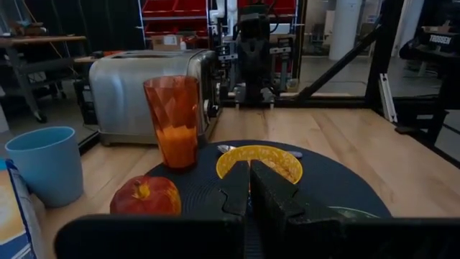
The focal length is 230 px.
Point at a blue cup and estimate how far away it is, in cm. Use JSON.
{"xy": [42, 150], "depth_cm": 29.7}
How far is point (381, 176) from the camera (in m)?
0.399
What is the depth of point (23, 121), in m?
3.128
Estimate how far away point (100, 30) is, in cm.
433.8
